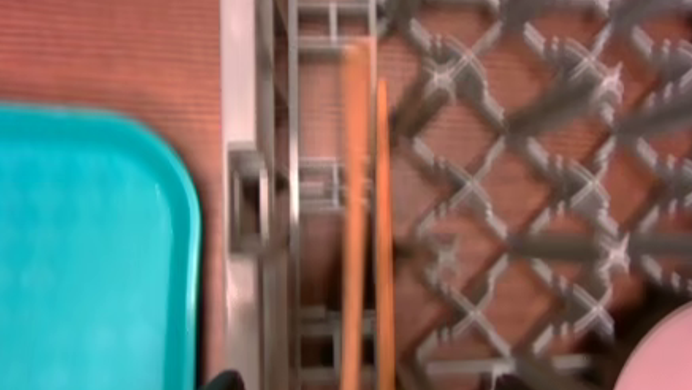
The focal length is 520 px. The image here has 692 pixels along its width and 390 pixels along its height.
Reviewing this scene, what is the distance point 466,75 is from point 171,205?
0.472 feet

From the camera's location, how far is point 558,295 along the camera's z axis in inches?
9.03

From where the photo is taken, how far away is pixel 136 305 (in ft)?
0.764

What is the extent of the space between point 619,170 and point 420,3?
0.402 ft

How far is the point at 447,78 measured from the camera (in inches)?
8.74

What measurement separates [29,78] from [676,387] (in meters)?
0.293

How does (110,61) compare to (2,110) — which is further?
(110,61)

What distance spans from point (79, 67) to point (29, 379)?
0.142 meters

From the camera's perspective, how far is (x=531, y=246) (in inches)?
8.63

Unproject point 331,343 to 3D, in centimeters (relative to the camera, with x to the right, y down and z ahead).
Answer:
(-0.6, 6.4, 22.2)

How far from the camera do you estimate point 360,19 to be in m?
0.234

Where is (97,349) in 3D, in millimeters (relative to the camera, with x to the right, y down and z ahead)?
(-111, 69, 231)

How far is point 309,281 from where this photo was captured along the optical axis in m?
0.225

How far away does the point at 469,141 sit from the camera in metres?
0.236

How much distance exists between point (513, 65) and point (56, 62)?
21.1cm

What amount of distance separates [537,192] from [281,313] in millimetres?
131

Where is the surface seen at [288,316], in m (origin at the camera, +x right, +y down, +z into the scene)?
(-0.023, 0.049, 0.208)

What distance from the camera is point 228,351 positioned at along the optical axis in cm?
13.8

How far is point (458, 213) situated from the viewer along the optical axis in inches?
9.12
